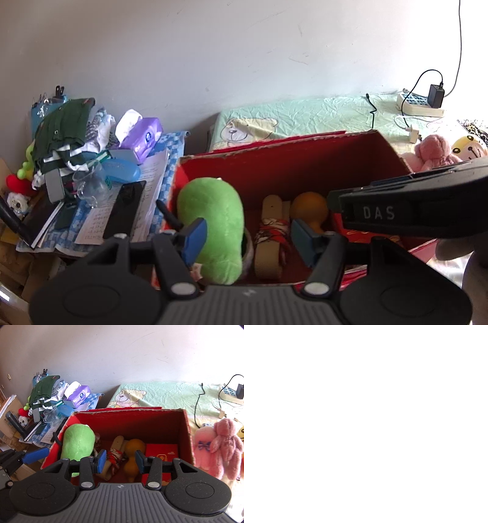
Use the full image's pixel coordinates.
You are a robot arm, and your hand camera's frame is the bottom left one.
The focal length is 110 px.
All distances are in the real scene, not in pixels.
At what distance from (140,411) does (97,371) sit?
0.526m

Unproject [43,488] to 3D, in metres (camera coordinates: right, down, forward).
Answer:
(-0.043, 0.035, 0.044)

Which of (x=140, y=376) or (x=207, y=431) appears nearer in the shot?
(x=207, y=431)

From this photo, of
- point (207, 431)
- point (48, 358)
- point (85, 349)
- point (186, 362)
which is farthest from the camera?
point (48, 358)

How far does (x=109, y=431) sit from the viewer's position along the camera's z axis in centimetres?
32.3

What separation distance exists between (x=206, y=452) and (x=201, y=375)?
0.478m

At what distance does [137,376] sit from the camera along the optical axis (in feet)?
1.974

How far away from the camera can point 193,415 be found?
368mm

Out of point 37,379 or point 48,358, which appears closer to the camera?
point 48,358

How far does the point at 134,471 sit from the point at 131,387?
47.4 centimetres

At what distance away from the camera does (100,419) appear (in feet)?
0.971

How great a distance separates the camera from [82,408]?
574mm

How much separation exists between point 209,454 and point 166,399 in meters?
0.319

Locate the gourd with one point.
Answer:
(134, 448)

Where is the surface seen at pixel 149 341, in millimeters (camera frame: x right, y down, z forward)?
(134, -405, 436)

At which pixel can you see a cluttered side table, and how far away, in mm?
(91,398), 631 mm

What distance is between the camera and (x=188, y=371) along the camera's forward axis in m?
0.485

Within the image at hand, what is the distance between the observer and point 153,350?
46.6 cm

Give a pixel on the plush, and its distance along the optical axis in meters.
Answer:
[78,440], 0.233 meters

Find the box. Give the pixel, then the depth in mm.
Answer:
[184, 434], 204 mm

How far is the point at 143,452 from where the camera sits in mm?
267
